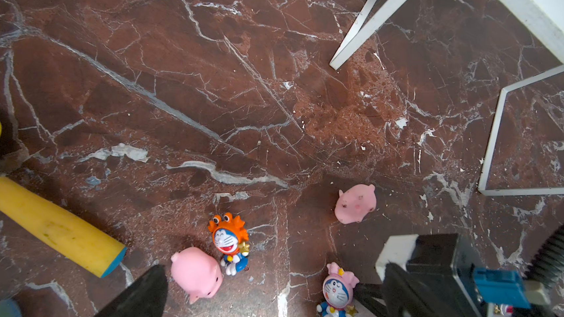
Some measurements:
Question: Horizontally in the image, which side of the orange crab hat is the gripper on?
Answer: Right

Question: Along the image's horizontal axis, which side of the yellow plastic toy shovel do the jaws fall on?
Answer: Right

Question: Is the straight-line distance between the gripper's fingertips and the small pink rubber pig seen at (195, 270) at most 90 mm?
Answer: No

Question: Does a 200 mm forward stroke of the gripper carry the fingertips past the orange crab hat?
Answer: Yes

